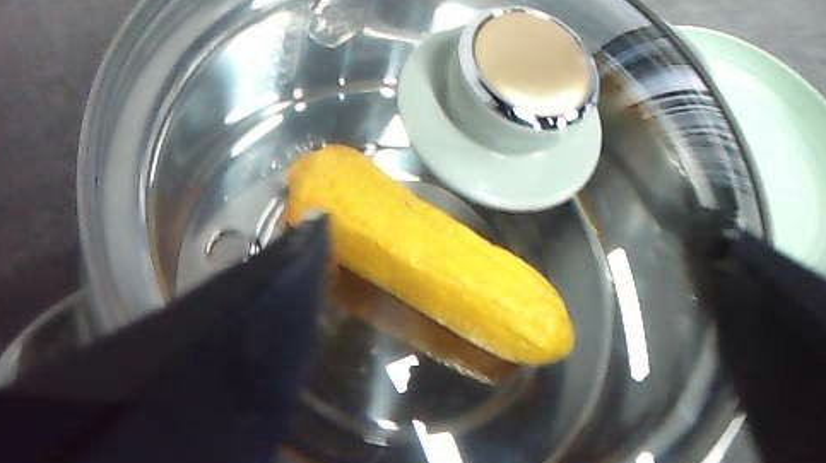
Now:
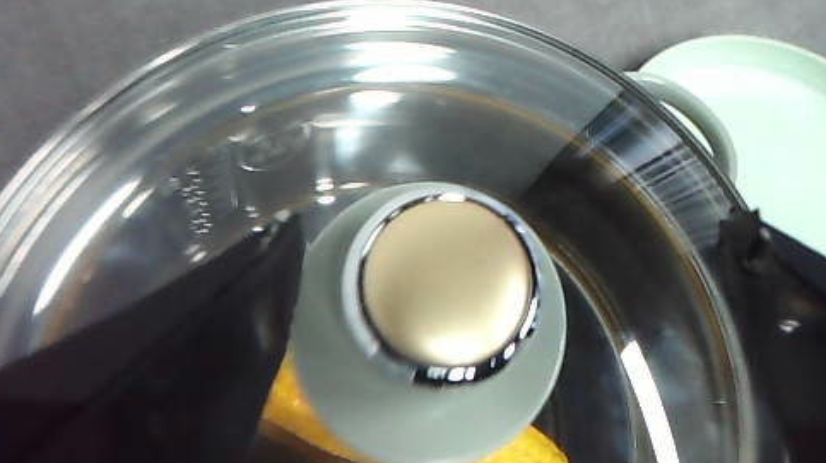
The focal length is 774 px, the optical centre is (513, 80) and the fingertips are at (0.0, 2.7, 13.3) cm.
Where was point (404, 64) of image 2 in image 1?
out of view
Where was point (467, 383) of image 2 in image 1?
[533, 129]
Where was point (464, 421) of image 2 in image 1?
[517, 178]
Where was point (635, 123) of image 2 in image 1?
[654, 56]
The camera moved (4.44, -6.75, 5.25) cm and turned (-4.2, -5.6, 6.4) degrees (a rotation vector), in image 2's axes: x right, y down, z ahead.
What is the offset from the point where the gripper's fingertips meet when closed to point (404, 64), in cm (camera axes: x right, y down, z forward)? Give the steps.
Same point in image 1: out of view, so can't triangulate
Estimated depth ≈ 28.8 cm
Right of the camera = (x - centre x) × depth / focal length = (404 - 513) × 28.8 / 774 = -4.1 cm
Down from the camera = (y - centre y) × depth / focal length = (64 - 80) × 28.8 / 774 = -0.6 cm
Offset = (right, down, depth) - fingertips = (-4.1, -0.6, 28.8) - (0.0, 2.7, 13.3) = (-4.1, -3.3, 15.5) cm
Between the fingers? no
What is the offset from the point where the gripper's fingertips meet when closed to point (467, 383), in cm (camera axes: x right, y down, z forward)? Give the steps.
Same point in image 1: (533, 129)
Lens distortion: small
Corrected for the turn = (533, 129) rotated by (4.2, 5.6, -6.4) degrees = (611, 66)
Disparity in y = 66 - 383 = -317 px
Pixels from centre = 66 - 80 = -14 px
Depth = (focal length × move down - pixels from centre × move ahead) / disparity = (774 × (-6.75) - (-14) × 5.25) / (-317) = (-5224.5 - (-73.5)) / (-317) = -5151 / (-317) = 16.2 cm
Right of the camera = (x - centre x) × depth / focal length = (467 - 513) × 16.2 / 774 = -1.0 cm
Down from the camera = (y - centre y) × depth / focal length = (383 - 80) × 16.2 / 774 = 6.3 cm
Offset = (right, down, depth) - fingertips = (-1.0, 6.3, 16.2) - (0.0, 2.7, 13.3) = (-1.0, 3.6, 2.9) cm
Between the fingers? no
